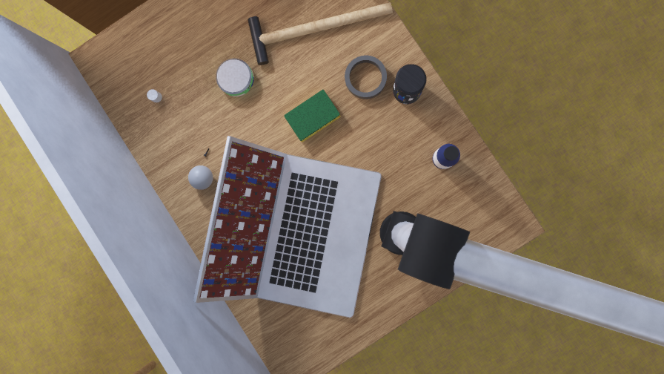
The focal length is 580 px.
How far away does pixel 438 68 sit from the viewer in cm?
206.7

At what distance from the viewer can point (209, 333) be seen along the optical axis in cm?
114.7

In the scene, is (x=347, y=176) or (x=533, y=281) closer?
(x=533, y=281)

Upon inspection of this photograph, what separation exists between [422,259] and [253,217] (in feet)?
1.974

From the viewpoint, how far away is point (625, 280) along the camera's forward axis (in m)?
2.001

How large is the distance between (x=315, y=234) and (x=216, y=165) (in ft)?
0.943

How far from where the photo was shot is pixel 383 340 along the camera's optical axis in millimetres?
2038

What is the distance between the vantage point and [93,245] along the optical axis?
950 mm

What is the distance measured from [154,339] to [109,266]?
141 mm

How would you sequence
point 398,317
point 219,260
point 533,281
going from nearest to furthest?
point 533,281, point 219,260, point 398,317

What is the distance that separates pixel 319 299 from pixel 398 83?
52.1 centimetres

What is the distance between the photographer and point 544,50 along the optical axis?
6.721 feet

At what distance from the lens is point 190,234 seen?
1369 millimetres

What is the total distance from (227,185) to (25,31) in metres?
0.547

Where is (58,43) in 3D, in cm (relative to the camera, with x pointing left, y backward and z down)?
(102.1, -214.8, -53.5)

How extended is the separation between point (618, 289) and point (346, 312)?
2.189 ft

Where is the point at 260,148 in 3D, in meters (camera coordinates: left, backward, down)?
(0.157, -1.262, -0.085)

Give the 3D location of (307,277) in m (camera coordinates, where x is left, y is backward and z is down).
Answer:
(0.058, -1.337, 0.211)

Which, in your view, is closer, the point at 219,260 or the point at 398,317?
the point at 219,260

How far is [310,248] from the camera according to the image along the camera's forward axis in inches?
52.73

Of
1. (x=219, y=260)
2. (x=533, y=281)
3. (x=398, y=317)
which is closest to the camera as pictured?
(x=533, y=281)

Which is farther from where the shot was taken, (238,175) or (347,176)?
(347,176)

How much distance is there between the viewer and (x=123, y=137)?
1388 millimetres
